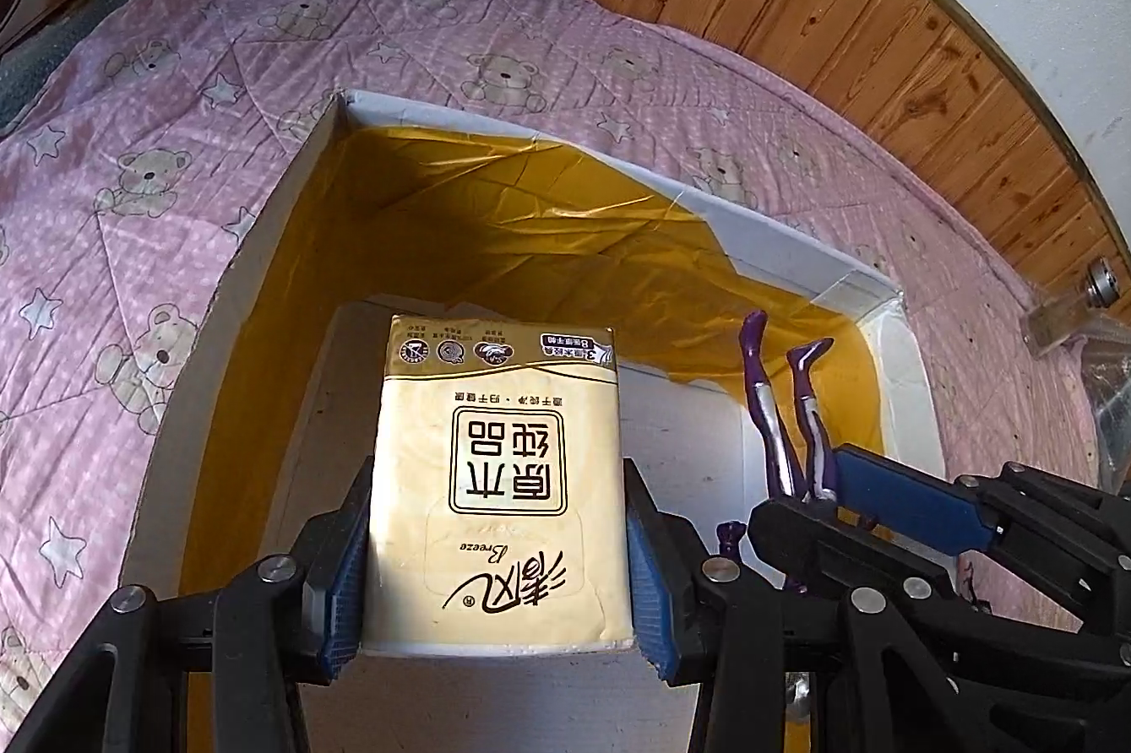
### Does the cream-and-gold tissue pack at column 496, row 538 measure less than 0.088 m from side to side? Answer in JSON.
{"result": true}

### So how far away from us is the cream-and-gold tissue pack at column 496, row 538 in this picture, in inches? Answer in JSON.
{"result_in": 3.6}

